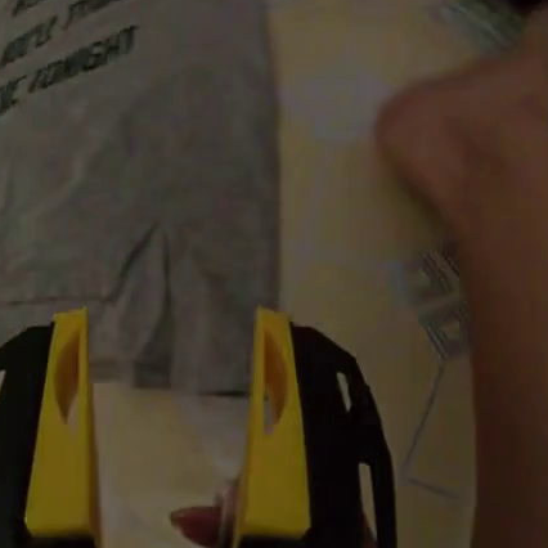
[request] What's nearer the camera in this picture, the surface at column 299, row 423 or the surface at column 7, row 311?
1. the surface at column 7, row 311 2. the surface at column 299, row 423
[reply] 2
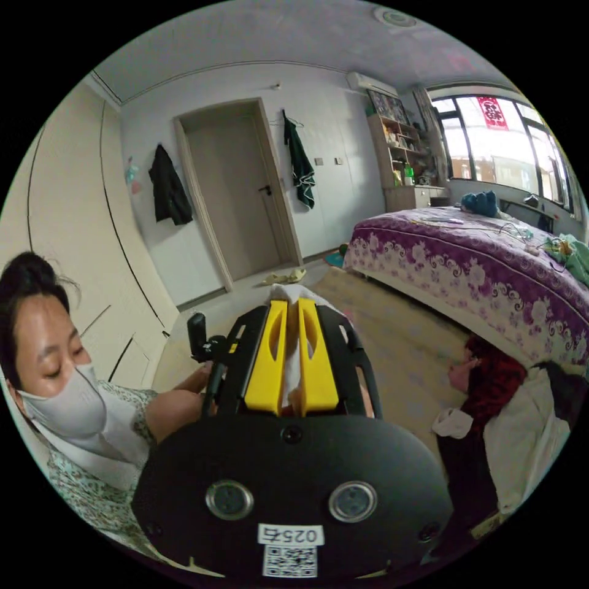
[request] What's nearer the camera in this picture, the surface at column 322, row 234 or the surface at column 351, row 419?
1. the surface at column 351, row 419 2. the surface at column 322, row 234
[reply] 1
